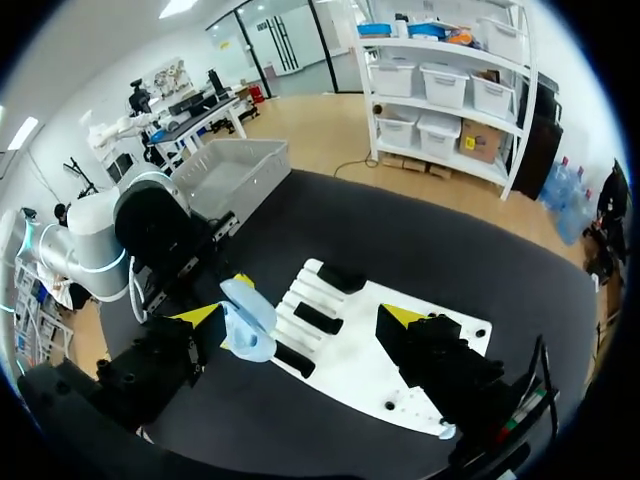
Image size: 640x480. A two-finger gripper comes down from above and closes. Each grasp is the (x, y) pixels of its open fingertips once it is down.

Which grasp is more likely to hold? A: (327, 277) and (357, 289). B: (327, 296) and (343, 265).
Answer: B

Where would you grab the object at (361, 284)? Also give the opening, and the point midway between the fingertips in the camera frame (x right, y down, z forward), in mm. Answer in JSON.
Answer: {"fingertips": [[334, 298], [349, 269]], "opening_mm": 47, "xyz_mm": [46, 67, 275]}

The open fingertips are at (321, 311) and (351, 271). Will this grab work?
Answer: No

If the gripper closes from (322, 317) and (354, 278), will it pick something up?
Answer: No

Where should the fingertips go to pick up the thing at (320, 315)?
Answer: [[311, 335], [328, 308]]

